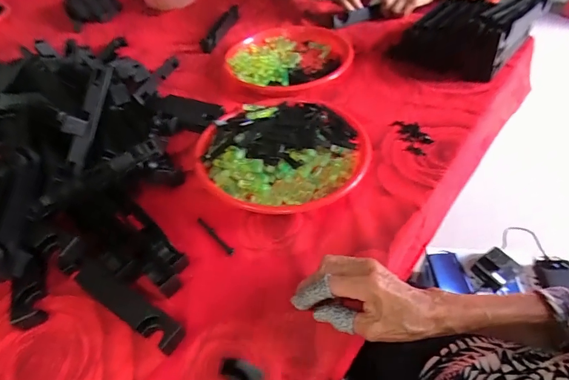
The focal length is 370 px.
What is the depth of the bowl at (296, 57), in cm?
75.8
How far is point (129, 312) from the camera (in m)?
0.411
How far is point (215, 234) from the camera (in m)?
0.477
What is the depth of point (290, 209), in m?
0.523
